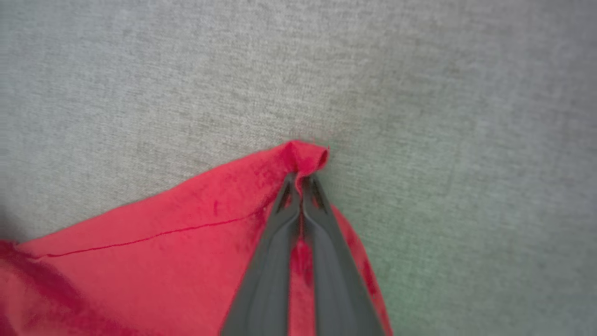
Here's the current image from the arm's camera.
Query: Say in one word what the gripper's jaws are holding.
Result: fabric
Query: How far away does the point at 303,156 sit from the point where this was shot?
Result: 0.096 meters
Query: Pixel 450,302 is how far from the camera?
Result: 0.100 meters
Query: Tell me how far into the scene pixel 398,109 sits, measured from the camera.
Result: 0.093 meters
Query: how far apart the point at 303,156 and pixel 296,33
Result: 0.052 meters
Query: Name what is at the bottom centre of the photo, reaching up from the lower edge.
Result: dark gripper jaws
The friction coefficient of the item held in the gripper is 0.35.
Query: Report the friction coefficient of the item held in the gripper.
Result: 0.35
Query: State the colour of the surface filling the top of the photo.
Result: grey
